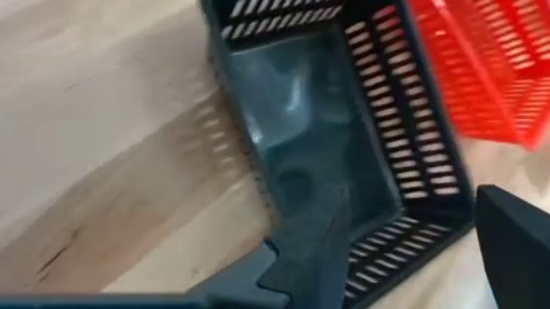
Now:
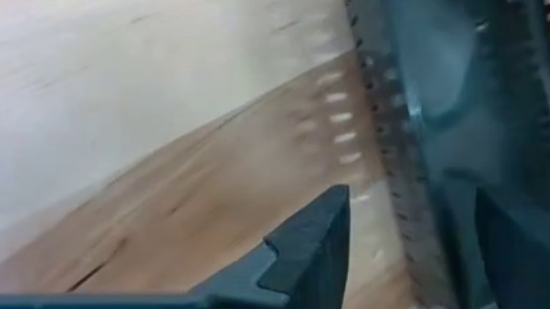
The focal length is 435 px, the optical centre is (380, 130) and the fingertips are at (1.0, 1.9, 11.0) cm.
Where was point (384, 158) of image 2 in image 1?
[247, 157]
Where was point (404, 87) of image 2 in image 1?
[247, 116]
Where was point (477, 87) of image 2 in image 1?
[307, 106]
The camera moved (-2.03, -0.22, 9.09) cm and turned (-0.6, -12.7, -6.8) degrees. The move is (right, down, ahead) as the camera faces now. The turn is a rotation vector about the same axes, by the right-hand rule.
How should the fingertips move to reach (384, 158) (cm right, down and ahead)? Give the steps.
Same point in image 1: (247, 157)
Lens distortion: small
Corrected for the turn = (247, 157) rotated by (0.6, 12.7, 6.8) degrees = (345, 142)
Parallax in x = 345 - 384 = -39 px
Pixels from centre = 345 - 380 = -35 px
Depth = (focal length × move right - pixels from centre × move ahead) / parallax = (435 × (-2.03) - (-35) × 9.09) / (-39) = (-883.05 - (-318.15)) / (-39) = -564.9 / (-39) = 14.5 cm
Right of the camera = (x - centre x) × depth / focal length = (384 - 380) × 14.5 / 435 = 0.1 cm
Down from the camera = (y - centre y) × depth / focal length = (158 - 130) × 14.5 / 435 = 0.9 cm
Offset = (right, down, depth) - fingertips = (0.1, 0.9, 14.5) - (1.0, 1.9, 11.0) = (-0.9, -1.0, 3.5) cm
Is that point where the fingertips would close? no
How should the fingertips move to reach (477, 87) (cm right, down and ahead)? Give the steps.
Same point in image 1: (307, 106)
Lens distortion: small
Corrected for the turn = (307, 106) rotated by (0.6, 12.7, 6.8) degrees = (407, 99)
Parallax in x = 407 - 477 = -70 px
Pixels from centre = 407 - 380 = 27 px
Depth = (focal length × move right - pixels from centre × move ahead) / parallax = (435 × (-2.03) - 27 × 9.09) / (-70) = (-883.05 - 245.43) / (-70) = -1128.48 / (-70) = 16.1 cm
Right of the camera = (x - centre x) × depth / focal length = (477 - 380) × 16.1 / 435 = 3.6 cm
Down from the camera = (y - centre y) × depth / focal length = (87 - 130) × 16.1 / 435 = -1.6 cm
Offset = (right, down, depth) - fingertips = (3.6, -1.6, 16.1) - (1.0, 1.9, 11.0) = (2.6, -3.5, 5.1) cm
Is that point where the fingertips would close? no
